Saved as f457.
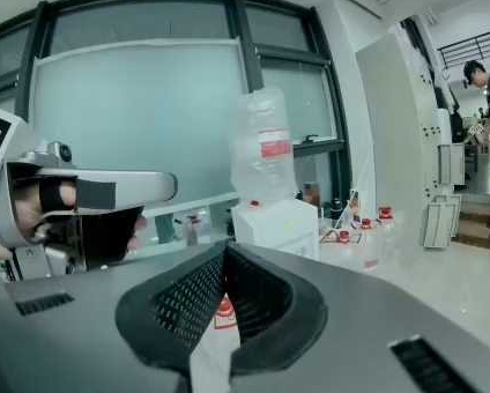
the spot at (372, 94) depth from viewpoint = 42.8 in
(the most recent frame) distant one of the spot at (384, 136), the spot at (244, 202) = the spot at (384, 136)
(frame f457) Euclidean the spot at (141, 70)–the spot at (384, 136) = 73.4 in
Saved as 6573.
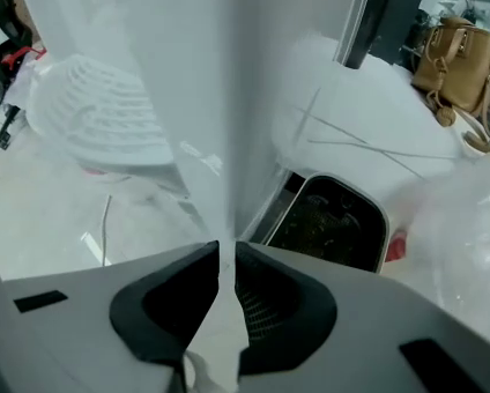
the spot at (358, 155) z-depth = 13.6 in
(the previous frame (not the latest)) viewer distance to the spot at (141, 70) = 33.1 in
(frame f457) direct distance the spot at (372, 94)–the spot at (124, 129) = 73.6 in
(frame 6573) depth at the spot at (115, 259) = 17.2 in
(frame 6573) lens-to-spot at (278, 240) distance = 13.7 in
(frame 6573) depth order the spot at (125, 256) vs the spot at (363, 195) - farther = the spot at (125, 256)
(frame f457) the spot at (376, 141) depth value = 47.6 in
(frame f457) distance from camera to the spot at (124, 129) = 35.4 in
